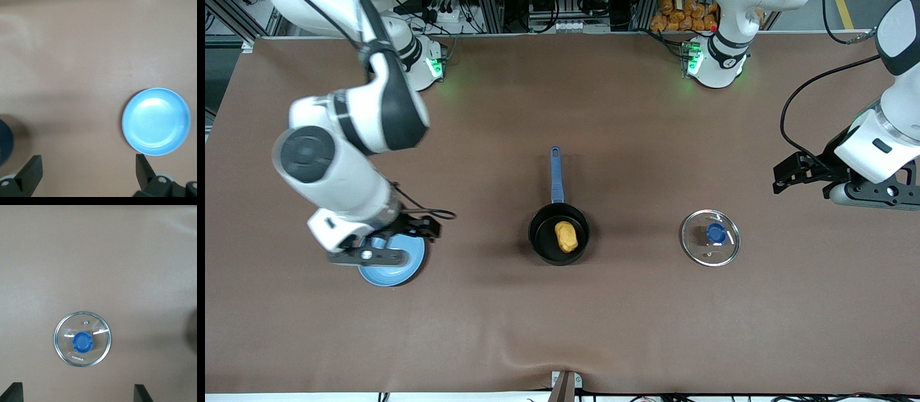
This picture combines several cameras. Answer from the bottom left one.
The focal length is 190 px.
What is the fingertip distance to the lid at (83, 338)?
Approx. 14.3 inches.

